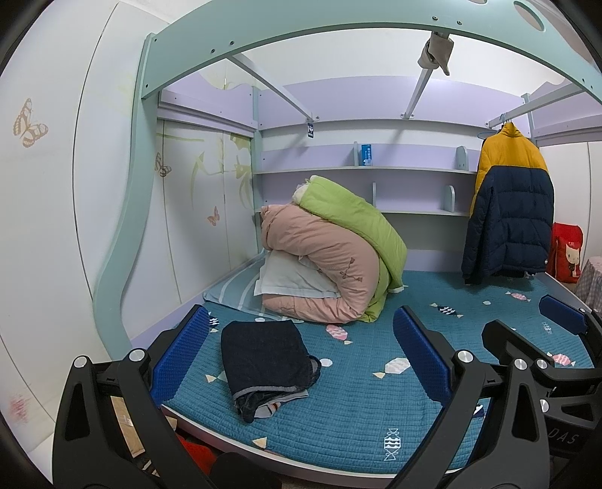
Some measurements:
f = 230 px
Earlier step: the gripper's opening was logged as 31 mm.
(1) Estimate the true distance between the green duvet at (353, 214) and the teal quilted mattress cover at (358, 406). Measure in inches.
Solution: It's about 28.9 inches.
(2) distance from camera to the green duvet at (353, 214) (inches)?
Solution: Depth: 38.1 inches.
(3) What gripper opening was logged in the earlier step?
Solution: 31 mm
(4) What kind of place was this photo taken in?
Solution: It was taken at a bunk bed in a bedroom.
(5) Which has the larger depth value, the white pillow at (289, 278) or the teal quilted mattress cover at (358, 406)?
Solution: The white pillow sits farther back.
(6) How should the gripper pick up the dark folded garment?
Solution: Pinch the layers together and lift gently.
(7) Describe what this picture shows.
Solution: Two gripper devices with blue pads reach toward a lower bunk holding a dark folded garment and a pile of pink and green bedding, with a yellow and navy jacket hanging at the right.
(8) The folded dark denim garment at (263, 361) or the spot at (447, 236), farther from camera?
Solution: It's the spot at (447, 236).
